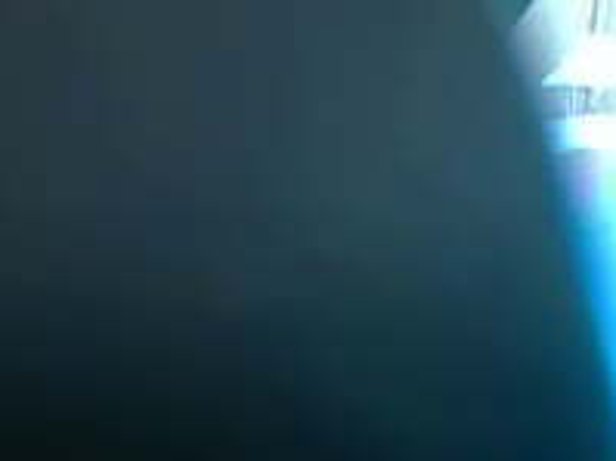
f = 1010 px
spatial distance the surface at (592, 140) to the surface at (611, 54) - 94 millimetres
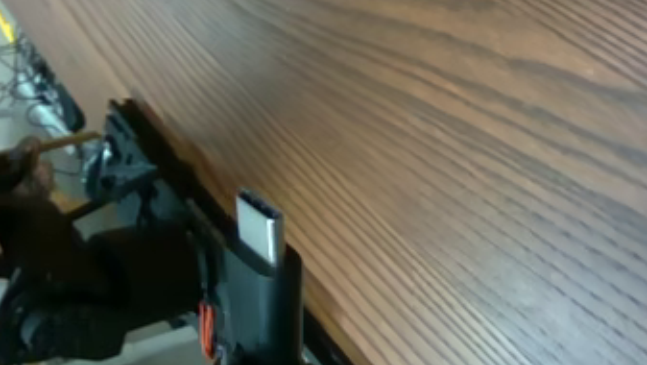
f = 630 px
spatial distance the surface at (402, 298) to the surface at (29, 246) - 190 millimetres
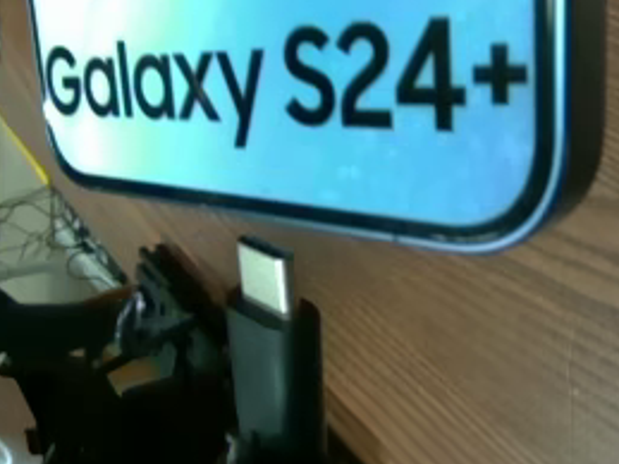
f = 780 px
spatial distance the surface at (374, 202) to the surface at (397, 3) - 17 millimetres
